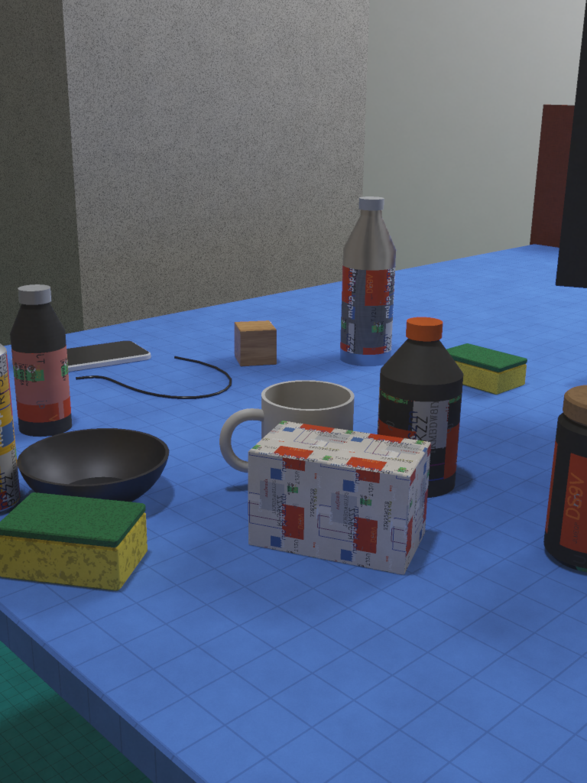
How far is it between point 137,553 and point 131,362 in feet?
1.657

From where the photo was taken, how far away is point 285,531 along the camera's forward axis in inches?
25.74

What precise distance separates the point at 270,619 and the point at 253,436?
1.055ft

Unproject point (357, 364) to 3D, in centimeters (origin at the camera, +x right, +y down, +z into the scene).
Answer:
(7.9, -3.4, 110.7)

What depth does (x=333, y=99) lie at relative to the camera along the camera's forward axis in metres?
1.998

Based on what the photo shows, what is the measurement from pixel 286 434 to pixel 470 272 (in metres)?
1.098

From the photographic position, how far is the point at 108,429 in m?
0.786

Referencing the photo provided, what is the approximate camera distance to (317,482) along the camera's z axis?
2.073ft

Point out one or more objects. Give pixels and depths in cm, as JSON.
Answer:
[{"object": "bottle", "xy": [368, 288], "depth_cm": 107.4}]

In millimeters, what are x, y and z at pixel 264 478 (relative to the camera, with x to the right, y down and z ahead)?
(-21, 63, 646)

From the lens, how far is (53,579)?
2.004 feet

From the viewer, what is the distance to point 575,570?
639 mm

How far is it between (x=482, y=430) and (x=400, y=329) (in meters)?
0.403

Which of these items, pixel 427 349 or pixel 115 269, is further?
pixel 115 269

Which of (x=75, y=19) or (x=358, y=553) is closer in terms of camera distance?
(x=358, y=553)

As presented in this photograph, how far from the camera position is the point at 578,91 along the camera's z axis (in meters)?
0.910

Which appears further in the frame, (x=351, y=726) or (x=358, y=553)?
(x=358, y=553)

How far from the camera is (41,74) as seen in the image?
1.607 m
